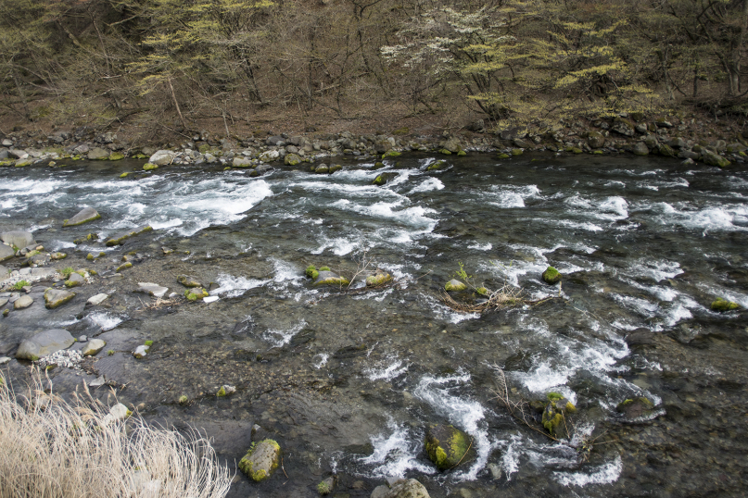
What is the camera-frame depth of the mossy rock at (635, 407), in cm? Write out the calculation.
Edge pixels: (618, 412), (648, 399)
Actual span across the line of sight ≈ 32.5 cm
Span in the image = sqrt((648 - 618)^2 + (412 - 399)^2) = 33 px
Focal length ≈ 440 px
Distance from the camera = focal length * actual span / span in the image = 440 * 32.5 / 33 = 433.3 cm
